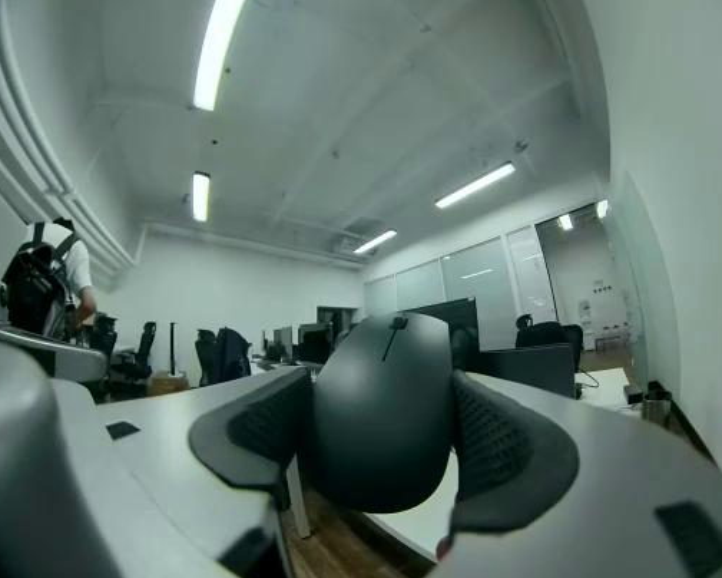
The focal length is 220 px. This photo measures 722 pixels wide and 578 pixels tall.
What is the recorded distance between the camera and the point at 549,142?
2405mm

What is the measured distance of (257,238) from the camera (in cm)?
470.6

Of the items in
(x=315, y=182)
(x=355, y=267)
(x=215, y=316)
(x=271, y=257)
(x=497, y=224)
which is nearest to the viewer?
(x=497, y=224)

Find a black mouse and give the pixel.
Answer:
(384, 409)

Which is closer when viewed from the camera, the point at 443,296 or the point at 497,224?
the point at 497,224

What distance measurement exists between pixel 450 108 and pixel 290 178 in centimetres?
292.3

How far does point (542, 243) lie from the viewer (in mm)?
2732

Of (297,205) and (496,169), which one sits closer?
(496,169)

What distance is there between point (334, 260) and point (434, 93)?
456.8 cm

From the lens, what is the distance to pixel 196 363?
13.584ft

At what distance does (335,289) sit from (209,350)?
4.02m

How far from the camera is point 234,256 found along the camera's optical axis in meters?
4.82

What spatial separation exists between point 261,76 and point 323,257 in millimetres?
4299

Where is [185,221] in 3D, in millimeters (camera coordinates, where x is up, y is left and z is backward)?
(1380, 3912, -4019)

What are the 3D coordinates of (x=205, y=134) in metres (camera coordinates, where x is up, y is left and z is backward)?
(2.127, 2.285, -2.331)

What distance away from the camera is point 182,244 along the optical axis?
163.33 inches

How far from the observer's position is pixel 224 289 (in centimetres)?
463.2

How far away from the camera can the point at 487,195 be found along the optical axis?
11.292 feet
